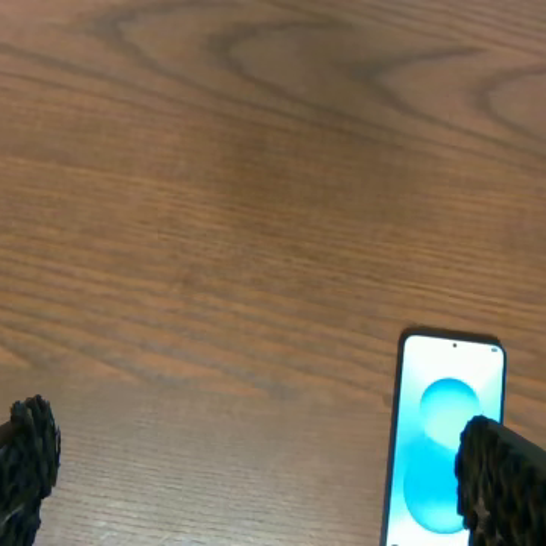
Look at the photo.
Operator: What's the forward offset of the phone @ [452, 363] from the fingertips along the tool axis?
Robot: Roughly 0.211 meters ahead of the tips.
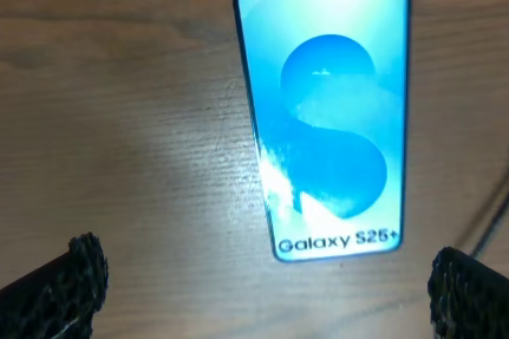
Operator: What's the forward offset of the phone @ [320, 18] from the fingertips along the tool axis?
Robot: Roughly 0.103 meters ahead of the tips.
